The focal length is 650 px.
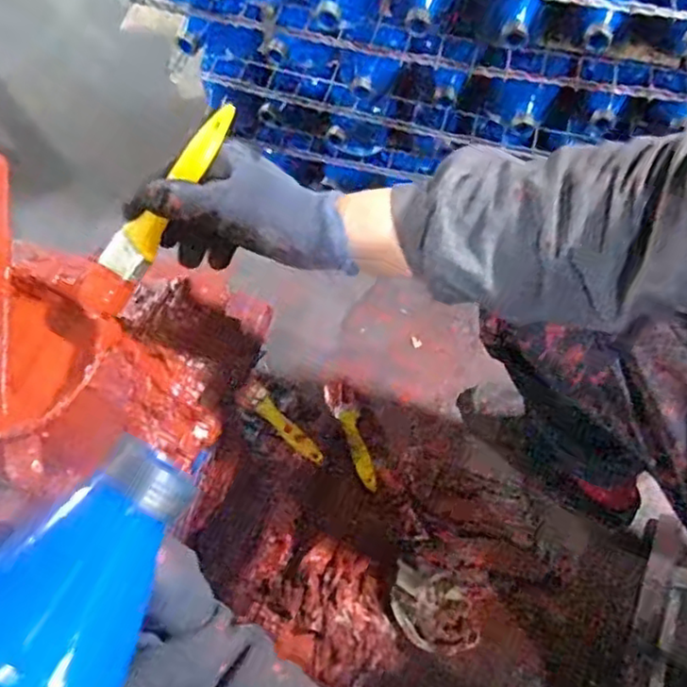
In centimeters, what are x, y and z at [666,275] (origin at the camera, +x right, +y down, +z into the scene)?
(19.2, -4.1, 38.3)

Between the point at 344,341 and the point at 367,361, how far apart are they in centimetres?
4.4

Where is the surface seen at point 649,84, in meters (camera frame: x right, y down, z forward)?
(0.319, -0.270, 0.673)

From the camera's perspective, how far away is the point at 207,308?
0.588 metres

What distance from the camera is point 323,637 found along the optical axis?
721mm

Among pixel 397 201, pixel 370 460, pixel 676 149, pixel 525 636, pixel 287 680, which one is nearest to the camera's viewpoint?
pixel 287 680

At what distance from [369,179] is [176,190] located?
0.492m

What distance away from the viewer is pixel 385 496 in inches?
31.21

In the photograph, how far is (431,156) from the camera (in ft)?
2.789

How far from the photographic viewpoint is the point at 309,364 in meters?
0.899

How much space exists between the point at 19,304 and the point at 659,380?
0.481m

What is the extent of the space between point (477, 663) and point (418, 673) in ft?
0.216

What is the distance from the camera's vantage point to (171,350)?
1.717 ft

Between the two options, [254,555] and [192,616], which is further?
[254,555]

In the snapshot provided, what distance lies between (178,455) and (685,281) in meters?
0.390

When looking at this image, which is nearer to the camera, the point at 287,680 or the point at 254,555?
the point at 287,680

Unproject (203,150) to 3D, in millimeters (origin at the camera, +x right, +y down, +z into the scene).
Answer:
(-93, -127, 427)

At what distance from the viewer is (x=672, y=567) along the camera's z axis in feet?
2.372

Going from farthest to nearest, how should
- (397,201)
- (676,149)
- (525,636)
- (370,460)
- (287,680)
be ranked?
(370,460) > (525,636) > (397,201) > (676,149) > (287,680)

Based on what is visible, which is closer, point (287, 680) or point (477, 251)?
point (287, 680)

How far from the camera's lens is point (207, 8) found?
2.272ft

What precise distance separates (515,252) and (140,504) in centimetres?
30.4

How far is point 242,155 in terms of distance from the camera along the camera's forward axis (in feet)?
1.413
